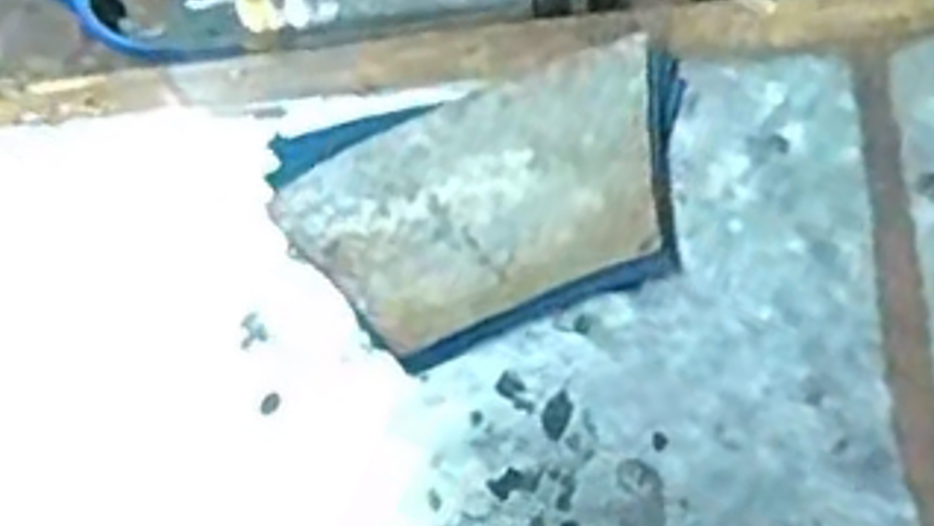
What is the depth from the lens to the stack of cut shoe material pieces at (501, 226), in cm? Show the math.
Edges: (270, 216), (682, 94)
Real span parallel to the image plane ≈ 12.4 cm
Span in pixels = √((682 - 270)² + (216 - 94)²) = 430 px
Focal length ≈ 1660 px
Distance from the camera = focal length · real span / span in pixels = 1660 · 12.4 / 430 = 47.9 cm
